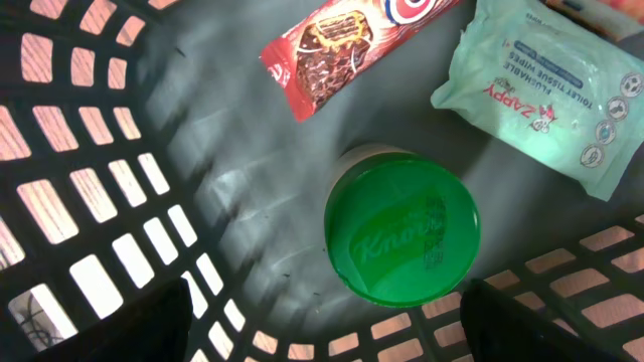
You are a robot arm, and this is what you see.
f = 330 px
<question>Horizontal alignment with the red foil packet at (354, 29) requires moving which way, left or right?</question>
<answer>Right</answer>
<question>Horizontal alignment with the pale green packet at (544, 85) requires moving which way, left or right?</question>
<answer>Right</answer>
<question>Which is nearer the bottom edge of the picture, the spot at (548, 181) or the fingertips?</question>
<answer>The fingertips</answer>
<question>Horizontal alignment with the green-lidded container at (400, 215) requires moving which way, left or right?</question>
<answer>Right</answer>
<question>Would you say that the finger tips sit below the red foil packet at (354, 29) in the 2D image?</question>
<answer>Yes</answer>
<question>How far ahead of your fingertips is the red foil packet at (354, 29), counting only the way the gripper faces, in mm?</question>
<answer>132 millimetres</answer>
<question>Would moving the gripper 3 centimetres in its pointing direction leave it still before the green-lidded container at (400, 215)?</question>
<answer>Yes</answer>
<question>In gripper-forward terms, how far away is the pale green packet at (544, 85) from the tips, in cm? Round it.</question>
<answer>12 centimetres</answer>
